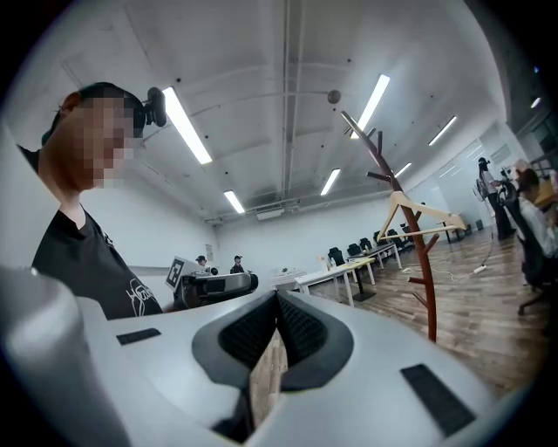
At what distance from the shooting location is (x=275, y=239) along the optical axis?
180.51 inches

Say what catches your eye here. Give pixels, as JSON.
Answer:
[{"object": "coat rack", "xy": [426, 264]}, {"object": "clothes hanger", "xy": [417, 216]}]

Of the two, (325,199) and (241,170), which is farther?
(325,199)

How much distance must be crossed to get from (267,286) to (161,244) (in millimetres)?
3299

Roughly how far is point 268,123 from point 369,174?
2.368 meters

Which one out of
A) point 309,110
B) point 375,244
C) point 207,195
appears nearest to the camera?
point 309,110

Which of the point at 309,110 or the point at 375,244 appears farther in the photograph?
the point at 375,244

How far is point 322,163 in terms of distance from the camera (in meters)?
3.624

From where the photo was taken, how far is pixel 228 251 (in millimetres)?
4490

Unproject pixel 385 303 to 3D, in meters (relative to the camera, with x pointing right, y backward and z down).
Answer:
(1.709, -1.568, 1.259)

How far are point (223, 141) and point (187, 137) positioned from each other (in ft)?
3.170

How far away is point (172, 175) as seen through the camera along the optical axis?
2.272 metres

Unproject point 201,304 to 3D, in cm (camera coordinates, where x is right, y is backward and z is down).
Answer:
(-13.5, -19.2, 14.1)

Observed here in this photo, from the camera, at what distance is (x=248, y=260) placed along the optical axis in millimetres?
4408

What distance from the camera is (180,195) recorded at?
271.9cm

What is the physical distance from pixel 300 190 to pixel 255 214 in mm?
1864

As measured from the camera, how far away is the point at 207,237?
403.0cm

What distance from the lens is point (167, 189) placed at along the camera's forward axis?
2.408 meters
